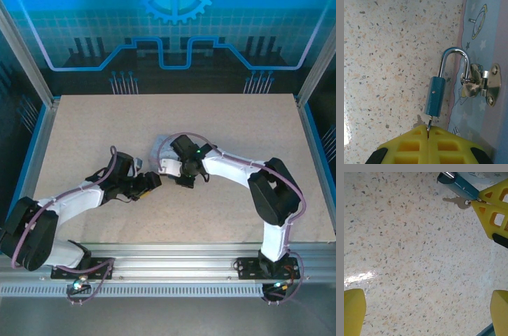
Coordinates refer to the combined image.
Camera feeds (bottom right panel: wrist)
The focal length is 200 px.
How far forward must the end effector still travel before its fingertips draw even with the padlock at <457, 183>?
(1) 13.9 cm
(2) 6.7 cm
2
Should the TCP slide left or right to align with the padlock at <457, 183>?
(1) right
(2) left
1
